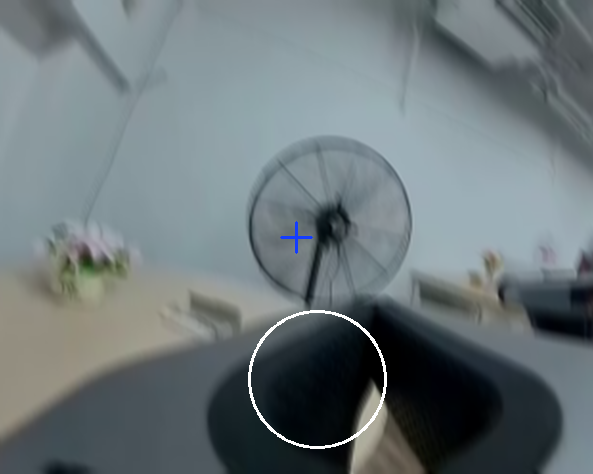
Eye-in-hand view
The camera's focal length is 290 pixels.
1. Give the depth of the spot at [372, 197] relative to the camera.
1.4m
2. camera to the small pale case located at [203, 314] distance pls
0.8m
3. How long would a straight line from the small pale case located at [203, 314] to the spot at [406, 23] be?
2.6m
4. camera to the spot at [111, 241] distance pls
0.7m
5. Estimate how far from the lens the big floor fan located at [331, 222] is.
1.4m
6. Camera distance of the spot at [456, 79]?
2.2m
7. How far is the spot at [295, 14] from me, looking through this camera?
1.7m
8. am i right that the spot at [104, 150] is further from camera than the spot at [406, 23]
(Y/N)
N
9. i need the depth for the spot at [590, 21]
1.4m
